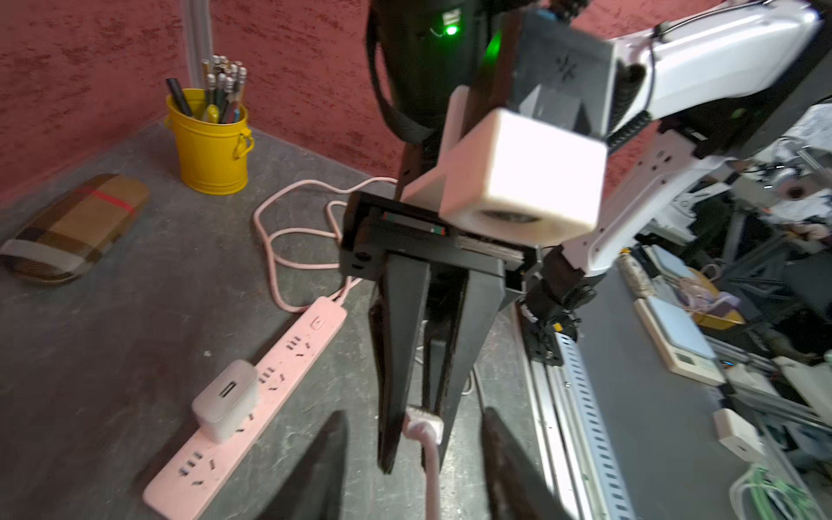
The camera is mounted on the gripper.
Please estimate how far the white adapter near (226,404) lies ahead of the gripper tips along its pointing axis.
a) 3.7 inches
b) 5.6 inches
a) 3.7 inches
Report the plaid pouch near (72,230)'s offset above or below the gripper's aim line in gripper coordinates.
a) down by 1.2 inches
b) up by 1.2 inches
a) down by 1.2 inches
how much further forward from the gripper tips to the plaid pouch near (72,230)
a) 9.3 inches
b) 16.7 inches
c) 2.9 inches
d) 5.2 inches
a) 9.3 inches
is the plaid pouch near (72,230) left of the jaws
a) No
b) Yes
b) Yes
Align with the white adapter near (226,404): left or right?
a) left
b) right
a) left
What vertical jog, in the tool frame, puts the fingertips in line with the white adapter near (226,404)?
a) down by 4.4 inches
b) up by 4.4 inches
a) down by 4.4 inches
